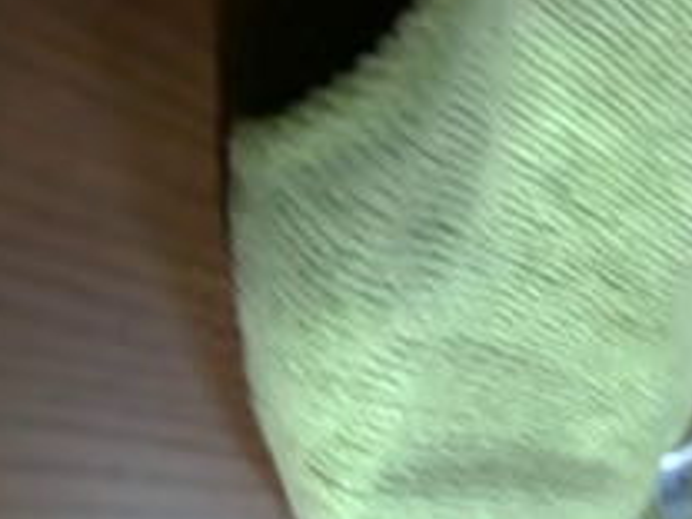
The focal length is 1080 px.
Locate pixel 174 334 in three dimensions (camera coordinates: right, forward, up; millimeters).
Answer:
(-22, 143, -10)

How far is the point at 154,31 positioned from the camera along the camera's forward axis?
0.378 ft

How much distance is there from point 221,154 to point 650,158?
0.077m

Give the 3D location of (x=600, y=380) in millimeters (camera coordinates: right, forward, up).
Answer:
(48, 202, -23)

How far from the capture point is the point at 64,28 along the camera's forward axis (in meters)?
0.108

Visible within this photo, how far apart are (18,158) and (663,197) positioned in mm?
109

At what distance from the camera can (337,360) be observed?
135 mm

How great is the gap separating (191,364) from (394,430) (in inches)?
1.22

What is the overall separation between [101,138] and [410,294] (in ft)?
0.138

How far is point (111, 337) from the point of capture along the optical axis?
0.135 meters

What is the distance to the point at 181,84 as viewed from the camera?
4.79 inches

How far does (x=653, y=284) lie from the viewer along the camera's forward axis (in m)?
0.189

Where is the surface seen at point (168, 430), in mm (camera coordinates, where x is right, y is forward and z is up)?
(-24, 153, -23)

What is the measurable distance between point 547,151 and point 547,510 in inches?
3.03

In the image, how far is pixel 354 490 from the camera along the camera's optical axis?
0.164 metres

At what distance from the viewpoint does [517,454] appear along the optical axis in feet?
0.648

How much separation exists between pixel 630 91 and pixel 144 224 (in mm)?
80

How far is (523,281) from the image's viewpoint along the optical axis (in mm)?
179
